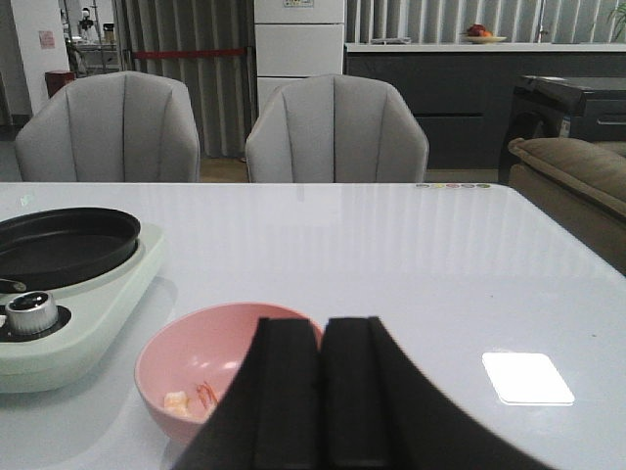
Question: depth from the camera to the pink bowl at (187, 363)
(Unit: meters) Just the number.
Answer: 0.373

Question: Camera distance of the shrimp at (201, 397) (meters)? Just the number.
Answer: 0.363

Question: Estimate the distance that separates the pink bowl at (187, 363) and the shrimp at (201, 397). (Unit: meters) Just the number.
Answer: 0.027

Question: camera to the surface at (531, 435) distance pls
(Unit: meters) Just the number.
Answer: 0.350

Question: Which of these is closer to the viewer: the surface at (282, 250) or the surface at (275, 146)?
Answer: surface at (282, 250)

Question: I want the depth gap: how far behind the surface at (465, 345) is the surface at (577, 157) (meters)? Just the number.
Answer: 0.976

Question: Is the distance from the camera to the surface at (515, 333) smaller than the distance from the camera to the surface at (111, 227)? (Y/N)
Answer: Y

